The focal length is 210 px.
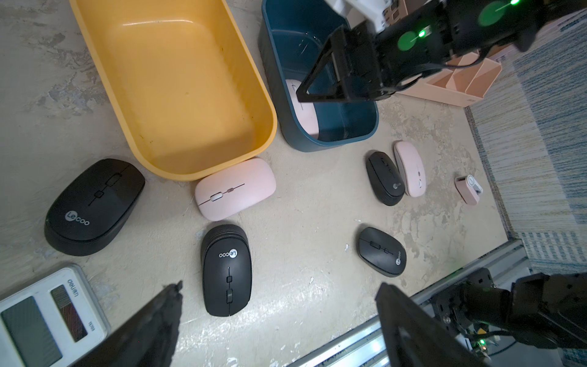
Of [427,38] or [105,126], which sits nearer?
[427,38]

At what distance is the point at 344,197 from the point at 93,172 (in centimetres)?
33.7

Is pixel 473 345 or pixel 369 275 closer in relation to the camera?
pixel 369 275

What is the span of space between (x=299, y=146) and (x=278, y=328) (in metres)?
0.239

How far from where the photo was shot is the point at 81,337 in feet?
0.626

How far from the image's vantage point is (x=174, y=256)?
0.799ft

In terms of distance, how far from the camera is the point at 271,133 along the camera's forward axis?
0.856 ft

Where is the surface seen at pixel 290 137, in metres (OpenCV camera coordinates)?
(0.008, -0.058, 0.310)

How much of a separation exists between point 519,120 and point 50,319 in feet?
3.107

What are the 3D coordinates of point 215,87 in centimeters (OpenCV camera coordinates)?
(-10.4, -12.7, 30.8)

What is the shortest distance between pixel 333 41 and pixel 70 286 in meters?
0.343

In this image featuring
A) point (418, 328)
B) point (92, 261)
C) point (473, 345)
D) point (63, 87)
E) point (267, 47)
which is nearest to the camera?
point (418, 328)

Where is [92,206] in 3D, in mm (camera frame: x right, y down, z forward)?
(-192, 27, 204)

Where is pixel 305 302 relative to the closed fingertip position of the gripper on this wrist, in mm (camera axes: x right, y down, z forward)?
(28, 114, 196)

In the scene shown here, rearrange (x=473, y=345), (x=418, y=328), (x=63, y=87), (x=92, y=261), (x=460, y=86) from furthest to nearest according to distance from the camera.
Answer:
(x=460, y=86)
(x=473, y=345)
(x=63, y=87)
(x=92, y=261)
(x=418, y=328)

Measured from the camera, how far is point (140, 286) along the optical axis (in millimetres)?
225

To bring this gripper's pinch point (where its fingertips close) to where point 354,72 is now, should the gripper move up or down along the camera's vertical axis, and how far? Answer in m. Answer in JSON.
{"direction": "up", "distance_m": 0.153}

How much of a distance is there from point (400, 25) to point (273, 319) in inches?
13.53

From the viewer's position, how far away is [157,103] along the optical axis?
0.893ft

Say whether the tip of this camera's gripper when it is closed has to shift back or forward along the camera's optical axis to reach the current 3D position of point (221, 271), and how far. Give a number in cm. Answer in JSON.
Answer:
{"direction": "forward", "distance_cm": 13.8}

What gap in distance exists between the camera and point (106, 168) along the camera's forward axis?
22.3 centimetres

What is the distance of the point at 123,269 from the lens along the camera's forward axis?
0.731 ft

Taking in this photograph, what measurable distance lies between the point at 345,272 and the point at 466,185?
1.230 feet

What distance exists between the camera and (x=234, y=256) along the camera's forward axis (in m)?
0.241

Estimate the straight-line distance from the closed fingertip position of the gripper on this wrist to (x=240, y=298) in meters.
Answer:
0.174

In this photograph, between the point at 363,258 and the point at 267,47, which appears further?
the point at 363,258

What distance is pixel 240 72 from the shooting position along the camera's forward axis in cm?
29.3
